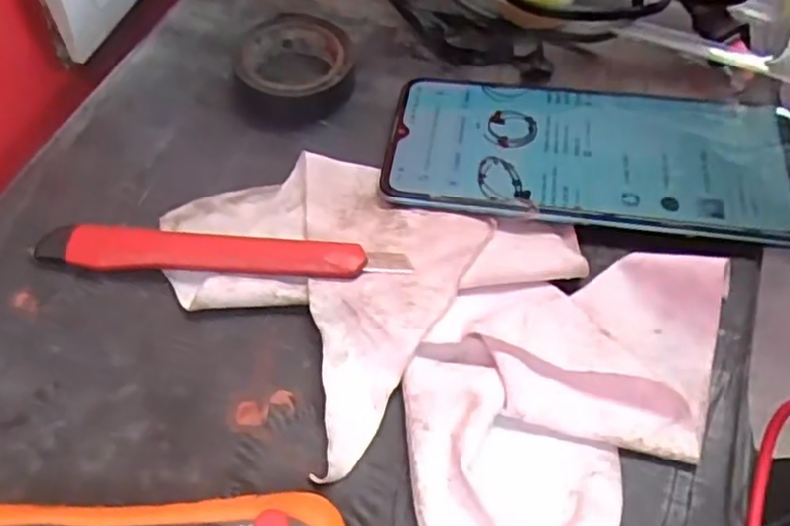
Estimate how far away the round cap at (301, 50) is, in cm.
32.0
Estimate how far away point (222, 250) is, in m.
0.261
